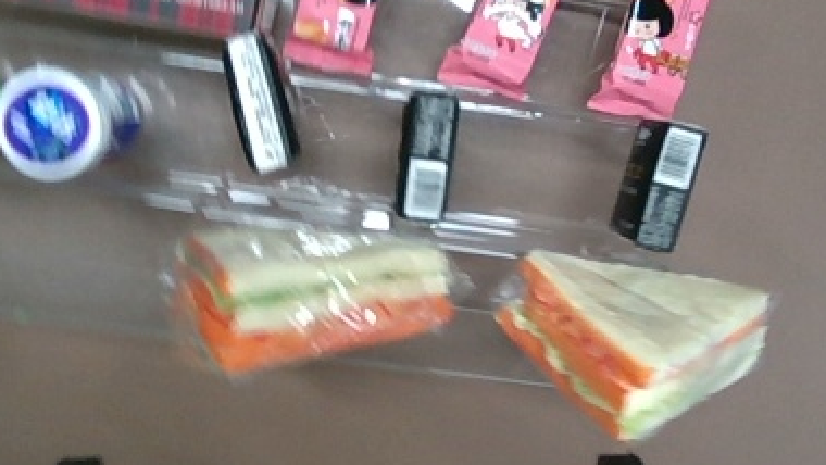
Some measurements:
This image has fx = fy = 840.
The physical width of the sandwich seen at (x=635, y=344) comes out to 13.2 cm.
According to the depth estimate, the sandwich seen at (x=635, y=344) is 37.4 cm from the camera.
